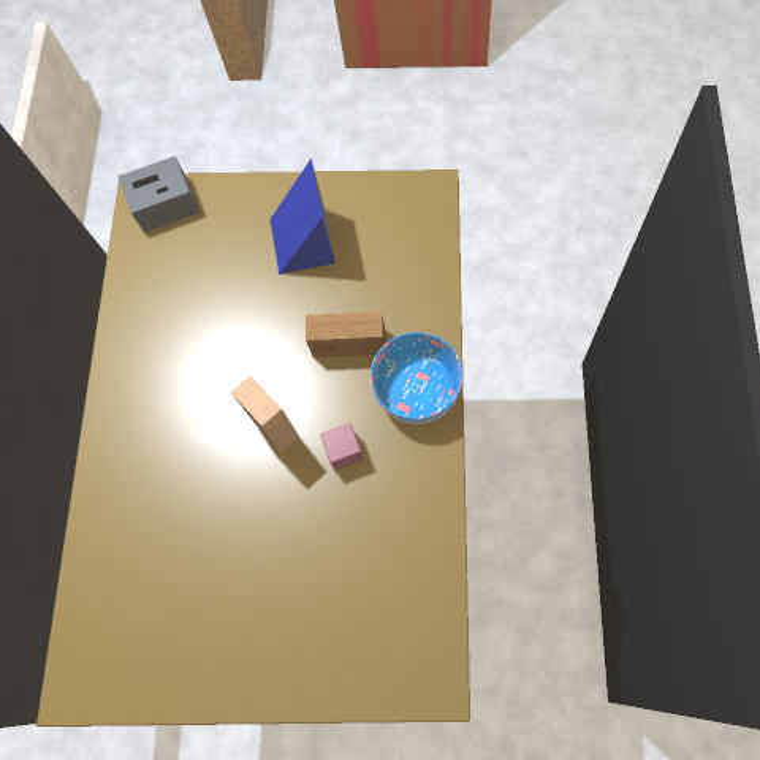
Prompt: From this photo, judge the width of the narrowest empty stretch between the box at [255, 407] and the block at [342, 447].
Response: 3.8 cm

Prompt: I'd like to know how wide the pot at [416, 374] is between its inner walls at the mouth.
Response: 12.4 cm

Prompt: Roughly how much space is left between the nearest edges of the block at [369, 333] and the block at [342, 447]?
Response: 11.6 cm

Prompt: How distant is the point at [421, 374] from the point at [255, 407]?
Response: 25.6 cm

